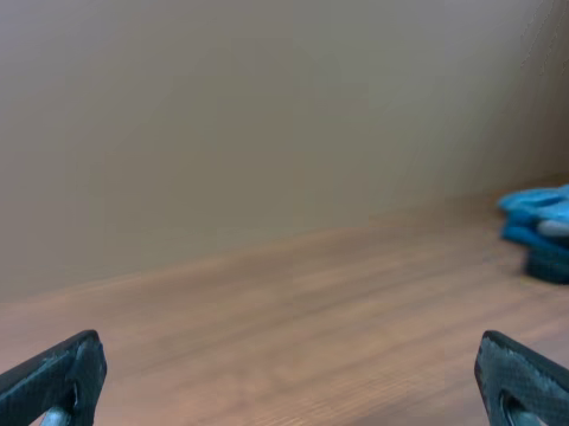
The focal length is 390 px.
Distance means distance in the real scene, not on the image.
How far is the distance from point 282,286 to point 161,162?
0.253 metres

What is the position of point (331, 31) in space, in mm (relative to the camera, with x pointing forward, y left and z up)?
(593, -73, 282)

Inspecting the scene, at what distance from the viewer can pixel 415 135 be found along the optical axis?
2.344 ft

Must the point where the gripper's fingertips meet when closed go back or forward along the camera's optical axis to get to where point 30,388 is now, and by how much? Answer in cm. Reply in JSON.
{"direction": "back", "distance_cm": 2.5}

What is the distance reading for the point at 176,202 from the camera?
1.957 ft

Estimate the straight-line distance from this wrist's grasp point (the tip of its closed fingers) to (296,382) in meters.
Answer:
0.303

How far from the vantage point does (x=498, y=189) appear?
83.4 centimetres

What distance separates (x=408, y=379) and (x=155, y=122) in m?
0.455

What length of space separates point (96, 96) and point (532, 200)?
2.366 ft

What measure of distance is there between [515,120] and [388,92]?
332 mm

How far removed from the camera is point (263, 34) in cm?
55.9

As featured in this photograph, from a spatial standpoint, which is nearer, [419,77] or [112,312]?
[112,312]

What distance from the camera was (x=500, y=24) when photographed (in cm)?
70.0

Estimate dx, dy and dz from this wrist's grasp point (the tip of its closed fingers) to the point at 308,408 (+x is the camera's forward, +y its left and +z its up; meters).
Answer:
(0.244, -0.020, -0.140)

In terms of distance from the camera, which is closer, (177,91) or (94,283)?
(177,91)

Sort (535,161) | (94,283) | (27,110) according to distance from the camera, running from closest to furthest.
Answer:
(27,110), (94,283), (535,161)

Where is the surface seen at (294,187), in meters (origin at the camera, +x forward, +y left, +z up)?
(0.660, -0.018, 0.044)

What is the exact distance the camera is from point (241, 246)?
661mm

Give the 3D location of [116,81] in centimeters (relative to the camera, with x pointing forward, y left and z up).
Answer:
(51.4, 22.3, 17.6)

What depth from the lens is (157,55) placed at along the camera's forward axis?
1.708 ft

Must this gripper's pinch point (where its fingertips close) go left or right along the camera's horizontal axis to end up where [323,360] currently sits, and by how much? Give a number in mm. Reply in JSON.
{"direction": "right", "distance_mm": 38}

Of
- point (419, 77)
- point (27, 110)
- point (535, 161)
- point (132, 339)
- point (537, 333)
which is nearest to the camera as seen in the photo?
point (537, 333)

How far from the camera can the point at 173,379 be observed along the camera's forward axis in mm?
389

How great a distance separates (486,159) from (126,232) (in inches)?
28.13

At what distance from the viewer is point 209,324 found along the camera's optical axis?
0.470 metres

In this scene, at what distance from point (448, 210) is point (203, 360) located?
561 mm
